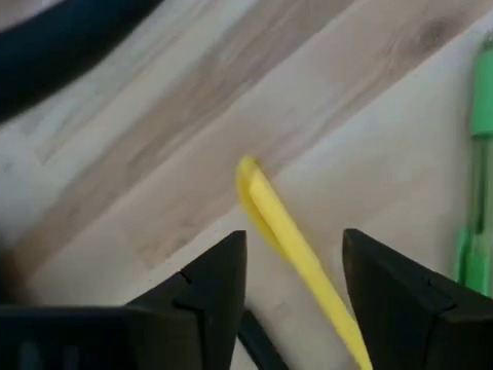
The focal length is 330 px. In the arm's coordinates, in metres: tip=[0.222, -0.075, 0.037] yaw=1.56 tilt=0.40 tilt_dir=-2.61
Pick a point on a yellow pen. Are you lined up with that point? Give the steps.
Yellow pen: at (294, 252)
Going straight down, the gripper lands at: (311, 226)
Offset right in the image: about -0.009 m
Offset up in the image: about -0.012 m
Image right, in the arm's axes = (cos(yaw), sin(yaw)) = (cos(1.56), sin(1.56)) = (0.011, 1.000)
Image up, in the arm's axes = (-sin(yaw), cos(yaw)) = (-1.000, 0.011)
Move = offset right * image right + offset up * image up = -0.009 * (0.011, 1.000) + (-0.012) * (-1.000, 0.011) = (0.012, -0.009) m
New position = tip + move = (0.222, -0.075) + (0.012, -0.009) = (0.234, -0.084) m
Distance to move = sqrt(0.012^2 + (-0.009)^2) = 0.015 m
Lined up (within 0.02 m)? 0.015 < 0.02, so yes
